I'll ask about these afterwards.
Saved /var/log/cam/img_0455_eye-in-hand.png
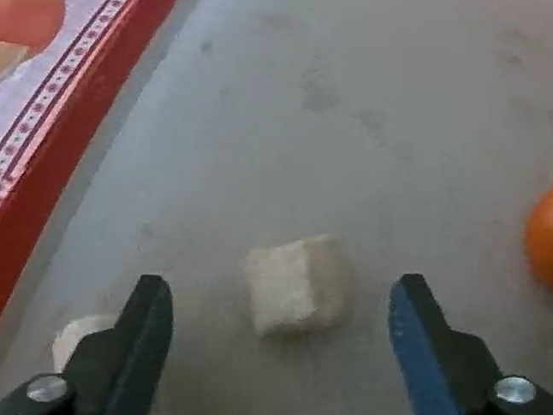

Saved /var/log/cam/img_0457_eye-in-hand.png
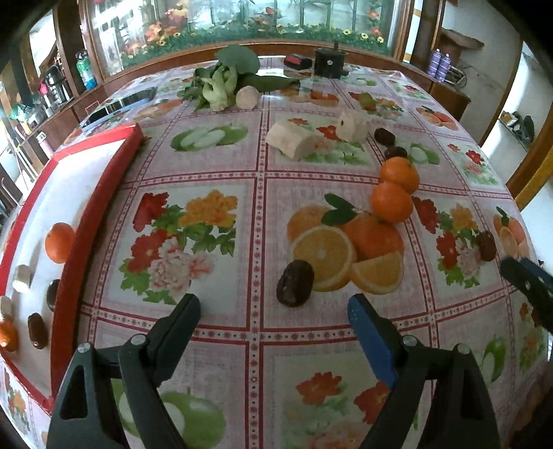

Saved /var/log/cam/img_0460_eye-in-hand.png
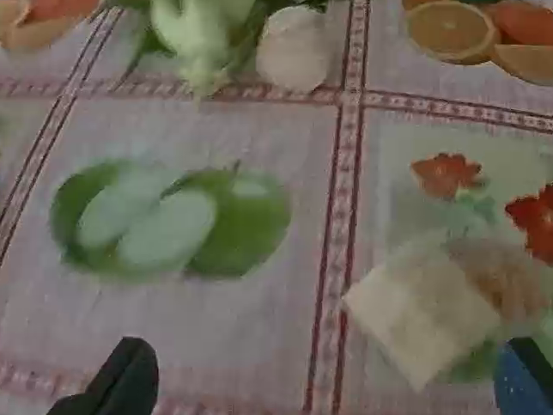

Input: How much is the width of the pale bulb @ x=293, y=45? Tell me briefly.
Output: Roughly 2.8 centimeters.
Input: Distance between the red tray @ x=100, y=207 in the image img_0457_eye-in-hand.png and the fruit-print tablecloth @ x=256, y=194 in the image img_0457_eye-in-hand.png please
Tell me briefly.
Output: Straight line: 13.7 centimeters.
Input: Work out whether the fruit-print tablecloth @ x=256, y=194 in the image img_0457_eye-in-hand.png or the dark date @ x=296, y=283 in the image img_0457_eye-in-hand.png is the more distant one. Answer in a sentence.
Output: The fruit-print tablecloth lies farther out.
